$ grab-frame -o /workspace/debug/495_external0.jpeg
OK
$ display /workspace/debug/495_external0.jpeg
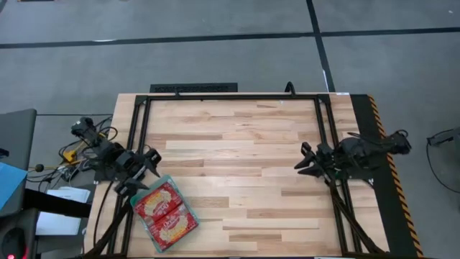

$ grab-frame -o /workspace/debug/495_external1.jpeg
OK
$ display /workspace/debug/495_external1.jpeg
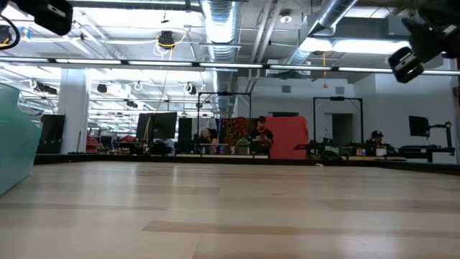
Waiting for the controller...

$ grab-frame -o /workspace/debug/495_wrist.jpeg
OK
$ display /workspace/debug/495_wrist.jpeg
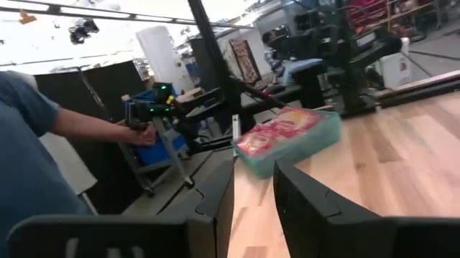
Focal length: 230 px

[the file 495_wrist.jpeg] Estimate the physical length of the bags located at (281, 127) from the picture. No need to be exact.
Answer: 0.26 m
